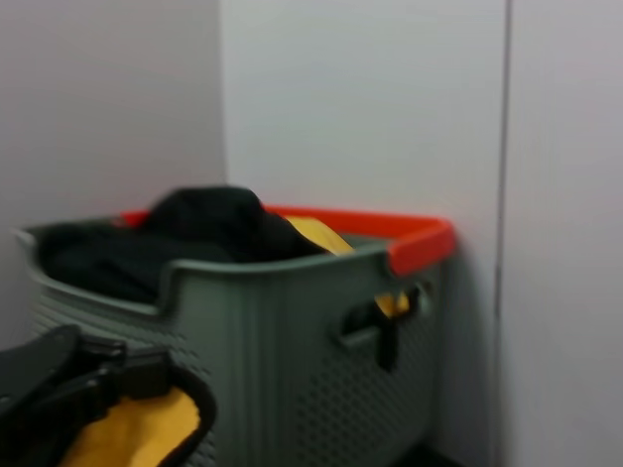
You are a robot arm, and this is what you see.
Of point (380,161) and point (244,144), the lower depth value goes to point (380,161).
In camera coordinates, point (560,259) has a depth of 47 centimeters.
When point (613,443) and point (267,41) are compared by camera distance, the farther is point (267,41).
